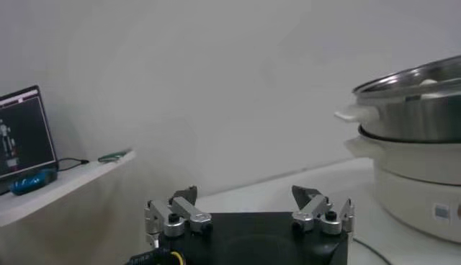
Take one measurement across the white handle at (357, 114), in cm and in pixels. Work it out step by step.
Physical size ~ 6.6 cm
Opposite edges: (334, 114), (378, 114)
Apparent size = 378 - 334 = 44 px
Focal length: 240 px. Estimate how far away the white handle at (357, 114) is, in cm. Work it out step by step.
Distance = focal length * physical size / apparent size = 240 * 6.6 / 44 = 36.0 cm
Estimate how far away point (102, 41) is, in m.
0.689
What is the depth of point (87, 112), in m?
0.735
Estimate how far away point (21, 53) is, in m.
0.718
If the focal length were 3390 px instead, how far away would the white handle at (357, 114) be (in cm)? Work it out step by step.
Distance = focal length * physical size / apparent size = 3390 * 6.6 / 44 = 508.5 cm
